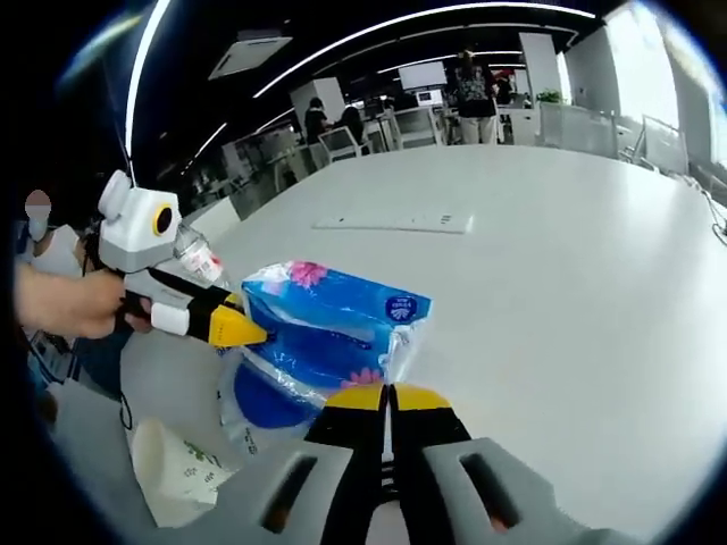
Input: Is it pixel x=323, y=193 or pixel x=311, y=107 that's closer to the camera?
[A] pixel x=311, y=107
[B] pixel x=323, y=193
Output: [B] pixel x=323, y=193
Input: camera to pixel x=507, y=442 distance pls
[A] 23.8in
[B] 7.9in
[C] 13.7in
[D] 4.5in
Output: [D] 4.5in
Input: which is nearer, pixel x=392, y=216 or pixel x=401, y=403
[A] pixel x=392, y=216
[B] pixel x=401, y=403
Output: [B] pixel x=401, y=403
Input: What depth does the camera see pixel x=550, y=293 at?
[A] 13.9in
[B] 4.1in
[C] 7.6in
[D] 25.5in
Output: [C] 7.6in
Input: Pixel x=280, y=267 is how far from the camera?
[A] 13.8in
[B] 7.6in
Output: [B] 7.6in
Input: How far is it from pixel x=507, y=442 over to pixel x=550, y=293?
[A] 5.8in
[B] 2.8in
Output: [A] 5.8in
